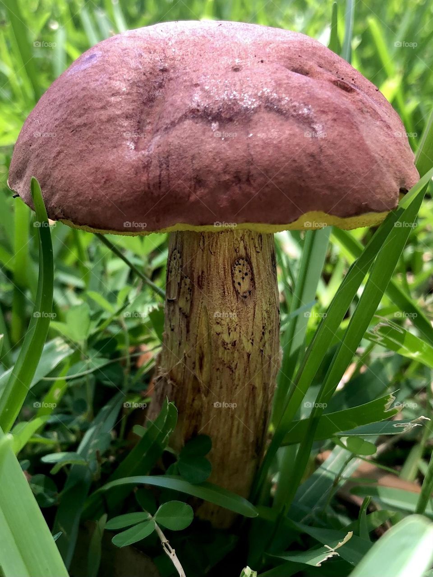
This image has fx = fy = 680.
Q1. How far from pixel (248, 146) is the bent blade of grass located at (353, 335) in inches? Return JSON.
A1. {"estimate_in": 2.0}

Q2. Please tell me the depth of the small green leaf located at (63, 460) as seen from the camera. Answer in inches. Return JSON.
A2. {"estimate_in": 6.6}

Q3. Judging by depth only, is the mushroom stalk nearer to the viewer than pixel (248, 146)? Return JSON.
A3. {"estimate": false}

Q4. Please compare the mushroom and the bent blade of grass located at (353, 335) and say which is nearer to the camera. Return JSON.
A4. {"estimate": "mushroom"}

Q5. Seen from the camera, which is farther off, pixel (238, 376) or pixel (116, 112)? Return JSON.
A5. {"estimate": "pixel (238, 376)"}

